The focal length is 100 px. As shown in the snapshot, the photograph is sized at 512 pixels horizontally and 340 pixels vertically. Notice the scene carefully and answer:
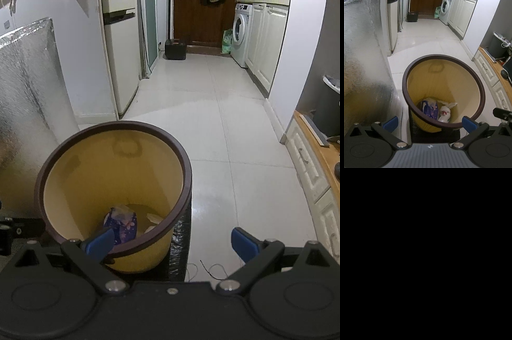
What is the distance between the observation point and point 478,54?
1089 millimetres

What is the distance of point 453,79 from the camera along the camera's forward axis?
1.287 feet

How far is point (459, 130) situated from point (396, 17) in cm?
154.6

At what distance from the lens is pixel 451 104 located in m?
0.44

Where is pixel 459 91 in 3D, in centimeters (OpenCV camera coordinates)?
(13.2, 2.8, 39.1)

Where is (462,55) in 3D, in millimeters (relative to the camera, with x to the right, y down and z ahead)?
(496, -426, 1285)

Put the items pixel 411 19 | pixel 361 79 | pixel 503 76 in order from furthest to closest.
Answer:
pixel 411 19 > pixel 503 76 > pixel 361 79

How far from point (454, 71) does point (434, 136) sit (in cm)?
32.0

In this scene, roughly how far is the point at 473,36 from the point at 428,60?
117.2 cm

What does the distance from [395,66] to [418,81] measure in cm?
71.8

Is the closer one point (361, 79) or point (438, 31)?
point (361, 79)

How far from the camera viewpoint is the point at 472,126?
97 millimetres

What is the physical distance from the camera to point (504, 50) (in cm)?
79.9

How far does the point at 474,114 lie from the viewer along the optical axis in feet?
0.75

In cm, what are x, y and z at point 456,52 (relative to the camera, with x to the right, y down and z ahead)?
(41.1, -46.0, 129.7)

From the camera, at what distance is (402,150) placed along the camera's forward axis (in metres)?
0.05

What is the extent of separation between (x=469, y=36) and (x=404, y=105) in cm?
129.2

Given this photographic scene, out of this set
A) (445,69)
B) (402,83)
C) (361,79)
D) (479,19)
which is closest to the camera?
(361,79)

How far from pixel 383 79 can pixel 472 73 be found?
12.25 inches

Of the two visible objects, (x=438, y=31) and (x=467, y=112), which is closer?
(x=467, y=112)

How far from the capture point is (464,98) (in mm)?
359

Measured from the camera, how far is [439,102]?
1.578 feet

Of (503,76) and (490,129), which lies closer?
(490,129)
